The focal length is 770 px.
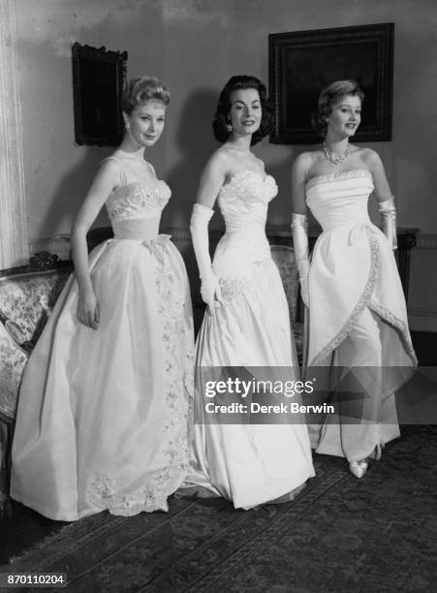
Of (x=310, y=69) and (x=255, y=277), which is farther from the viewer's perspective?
(x=310, y=69)

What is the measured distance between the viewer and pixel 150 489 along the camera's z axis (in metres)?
3.31

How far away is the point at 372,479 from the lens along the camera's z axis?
12.0 ft

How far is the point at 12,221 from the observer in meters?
4.70

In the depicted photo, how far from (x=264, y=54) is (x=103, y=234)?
2135 millimetres

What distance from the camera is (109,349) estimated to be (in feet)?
10.8

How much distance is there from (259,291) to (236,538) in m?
1.10

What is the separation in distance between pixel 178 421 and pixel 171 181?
3083 millimetres

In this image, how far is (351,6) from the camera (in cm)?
555

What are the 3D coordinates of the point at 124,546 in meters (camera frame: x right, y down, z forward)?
(-0.37, 0.98, 2.99)

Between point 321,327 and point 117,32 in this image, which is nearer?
point 321,327

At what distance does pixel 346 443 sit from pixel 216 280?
1.12 meters

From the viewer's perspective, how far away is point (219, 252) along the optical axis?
3553mm

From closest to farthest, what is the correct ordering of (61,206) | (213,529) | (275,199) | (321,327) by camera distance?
(213,529)
(321,327)
(61,206)
(275,199)

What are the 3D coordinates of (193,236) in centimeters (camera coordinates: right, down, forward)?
(-11, -27, 350)

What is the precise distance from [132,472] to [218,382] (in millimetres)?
582

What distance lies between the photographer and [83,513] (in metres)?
3.27

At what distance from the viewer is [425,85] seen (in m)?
5.47

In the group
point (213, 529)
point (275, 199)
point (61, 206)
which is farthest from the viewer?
point (275, 199)

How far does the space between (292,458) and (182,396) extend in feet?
1.89

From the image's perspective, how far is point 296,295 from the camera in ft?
14.5

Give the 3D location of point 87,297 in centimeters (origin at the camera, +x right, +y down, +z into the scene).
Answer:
(-56, 1, 331)

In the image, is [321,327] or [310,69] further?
[310,69]
